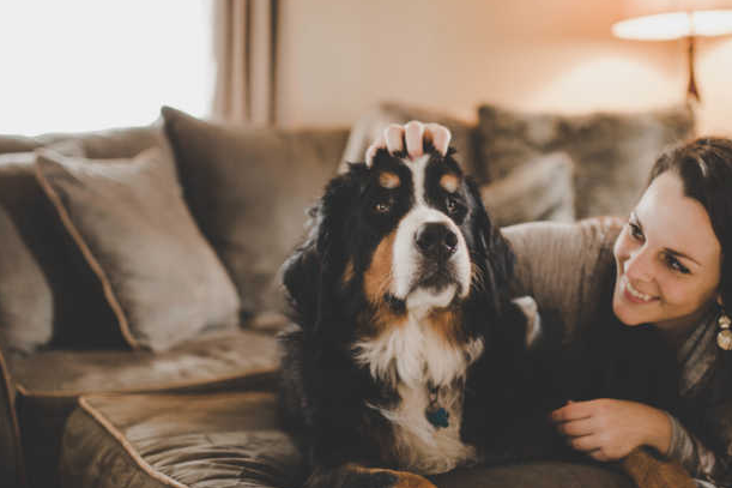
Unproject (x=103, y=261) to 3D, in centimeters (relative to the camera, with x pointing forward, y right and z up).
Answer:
(218, -70, -5)

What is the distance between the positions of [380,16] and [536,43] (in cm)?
84

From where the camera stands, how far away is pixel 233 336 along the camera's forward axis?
2.33 meters

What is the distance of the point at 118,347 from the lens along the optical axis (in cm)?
223

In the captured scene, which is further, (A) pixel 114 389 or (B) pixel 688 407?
(A) pixel 114 389

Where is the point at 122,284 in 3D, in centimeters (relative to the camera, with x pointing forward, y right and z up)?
(218, -65, -11)

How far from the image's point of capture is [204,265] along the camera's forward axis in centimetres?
237

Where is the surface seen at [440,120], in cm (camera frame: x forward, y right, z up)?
(286, 26, 43)

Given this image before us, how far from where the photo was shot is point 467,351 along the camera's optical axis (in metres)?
1.43

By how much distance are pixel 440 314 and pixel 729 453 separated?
0.60 m

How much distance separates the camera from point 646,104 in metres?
4.23

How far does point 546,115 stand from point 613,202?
16.4 inches

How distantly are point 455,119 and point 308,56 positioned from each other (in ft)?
2.82

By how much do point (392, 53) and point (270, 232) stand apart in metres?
1.40

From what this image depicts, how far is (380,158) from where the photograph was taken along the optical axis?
143 cm

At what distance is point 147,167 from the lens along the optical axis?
2.46 metres

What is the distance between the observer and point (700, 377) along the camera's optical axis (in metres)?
1.50

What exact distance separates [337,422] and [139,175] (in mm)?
1327

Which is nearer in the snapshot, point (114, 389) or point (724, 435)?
point (724, 435)

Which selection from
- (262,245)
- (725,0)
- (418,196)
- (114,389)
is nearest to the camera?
(418,196)

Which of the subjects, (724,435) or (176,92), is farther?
(176,92)

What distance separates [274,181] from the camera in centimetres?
269

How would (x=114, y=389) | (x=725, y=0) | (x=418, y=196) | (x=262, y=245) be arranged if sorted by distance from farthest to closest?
(x=725, y=0) > (x=262, y=245) > (x=114, y=389) > (x=418, y=196)
